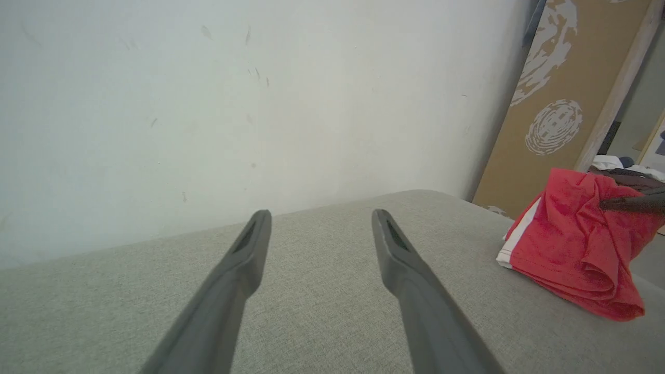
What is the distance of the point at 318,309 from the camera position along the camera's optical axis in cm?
23.1

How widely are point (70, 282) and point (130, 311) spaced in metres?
0.087

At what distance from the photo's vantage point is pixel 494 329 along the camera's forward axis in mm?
232

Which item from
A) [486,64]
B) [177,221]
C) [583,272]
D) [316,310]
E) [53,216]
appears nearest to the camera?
[316,310]

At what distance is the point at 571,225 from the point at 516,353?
175 mm

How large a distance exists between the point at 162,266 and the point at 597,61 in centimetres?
109.6

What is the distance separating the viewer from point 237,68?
411mm

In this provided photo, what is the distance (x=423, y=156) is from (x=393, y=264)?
766 mm

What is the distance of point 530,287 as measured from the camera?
29.8 centimetres

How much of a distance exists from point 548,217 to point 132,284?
46.4cm

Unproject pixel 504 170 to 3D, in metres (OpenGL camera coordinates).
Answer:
(0.631, 0.036, -0.922)

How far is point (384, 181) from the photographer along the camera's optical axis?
72.7 cm

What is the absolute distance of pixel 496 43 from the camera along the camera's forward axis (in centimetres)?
78.9

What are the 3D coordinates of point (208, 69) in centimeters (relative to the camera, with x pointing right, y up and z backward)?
(-18.6, 16.8, -38.9)

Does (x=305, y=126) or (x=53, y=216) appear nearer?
(x=53, y=216)

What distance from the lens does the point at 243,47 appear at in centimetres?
40.5

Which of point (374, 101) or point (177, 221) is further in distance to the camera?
point (374, 101)

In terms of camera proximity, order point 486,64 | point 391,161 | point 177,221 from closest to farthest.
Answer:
point 177,221, point 391,161, point 486,64

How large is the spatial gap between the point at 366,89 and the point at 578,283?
1.566ft

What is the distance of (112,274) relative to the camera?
254 millimetres

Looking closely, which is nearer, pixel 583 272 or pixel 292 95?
pixel 583 272

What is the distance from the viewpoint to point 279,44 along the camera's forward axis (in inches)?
17.10

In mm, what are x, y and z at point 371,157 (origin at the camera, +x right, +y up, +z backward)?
(106, 59, -661)
